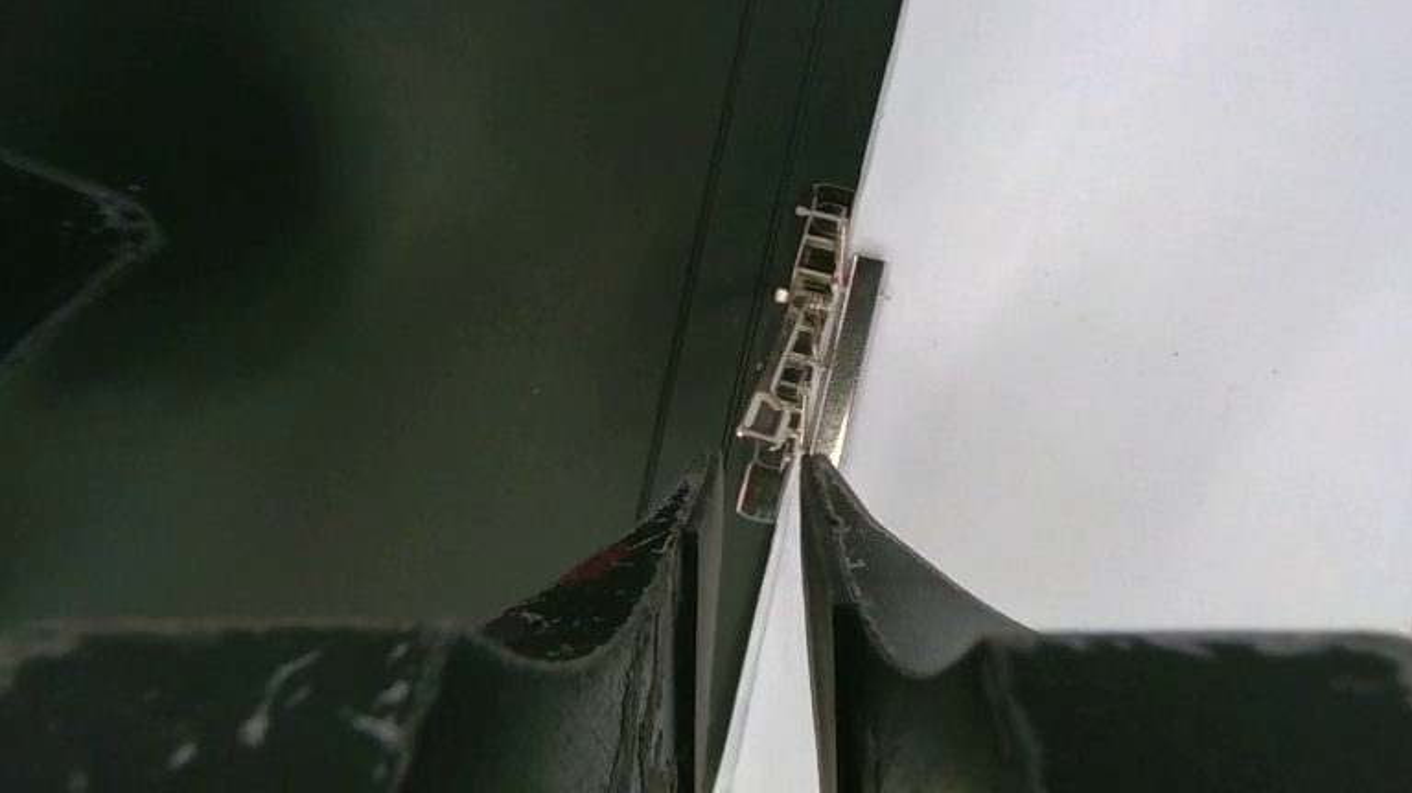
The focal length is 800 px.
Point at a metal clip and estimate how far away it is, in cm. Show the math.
Position in the image: (788, 405)
Edges: (765, 520), (850, 215)
Span in pixels = sqrt((850 - 765)^2 + (520 - 215)^2) = 317 px
True span ≈ 9.3 cm
Depth = focal length * true span / span in pixels = 800 * 9.3 / 317 = 23.5 cm
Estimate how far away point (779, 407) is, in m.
0.233
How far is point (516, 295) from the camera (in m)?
0.221
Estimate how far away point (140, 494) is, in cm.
22.0
